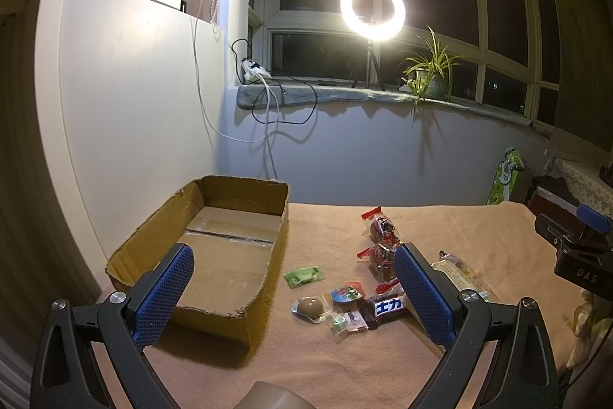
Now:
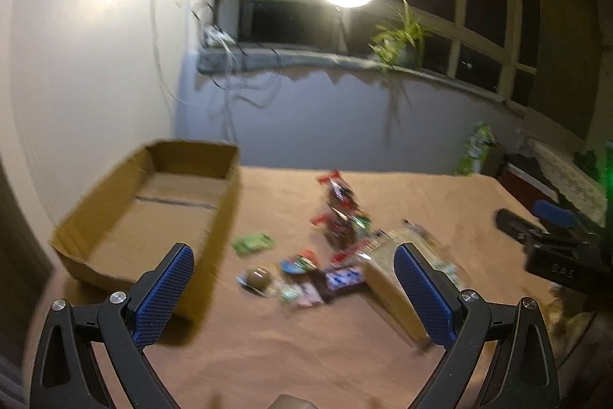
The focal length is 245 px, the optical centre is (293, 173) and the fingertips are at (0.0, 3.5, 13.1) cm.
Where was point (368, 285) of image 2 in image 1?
[409, 310]
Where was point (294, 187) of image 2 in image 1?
[338, 222]
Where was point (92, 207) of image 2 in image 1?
[145, 237]
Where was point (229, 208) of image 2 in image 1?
[281, 242]
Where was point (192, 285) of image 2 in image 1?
[250, 313]
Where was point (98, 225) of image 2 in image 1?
[152, 255]
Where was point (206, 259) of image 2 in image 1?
[264, 290]
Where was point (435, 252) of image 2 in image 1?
[469, 280]
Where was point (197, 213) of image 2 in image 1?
[249, 247]
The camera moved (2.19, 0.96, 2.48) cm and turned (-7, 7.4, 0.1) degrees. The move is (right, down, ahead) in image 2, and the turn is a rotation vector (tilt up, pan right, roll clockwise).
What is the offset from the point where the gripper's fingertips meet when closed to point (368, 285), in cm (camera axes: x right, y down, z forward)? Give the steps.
Same point in image 1: (409, 310)
Lens distortion: too large to triangulate
Depth by eye: about 21.6 cm
Right of the camera: about 7.4 cm
Down from the camera: about 11.0 cm
From the fingertips = (right, down, depth) - fingertips = (7.4, 11.0, 21.6) - (0.0, 3.5, 13.1) = (7.4, 7.5, 8.5) cm
Would the fingertips close on that exact spot? no
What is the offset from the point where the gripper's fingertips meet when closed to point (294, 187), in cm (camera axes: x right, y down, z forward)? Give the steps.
Same point in image 1: (338, 222)
Lens distortion: too large to triangulate
Depth by eye: about 38.7 cm
Right of the camera: about 0.0 cm
Down from the camera: about 2.2 cm
From the fingertips = (right, down, depth) - fingertips = (0.0, 2.2, 38.7) - (0.0, 3.5, 13.1) = (0.0, -1.3, 25.6) cm
Would the fingertips close on that exact spot? no
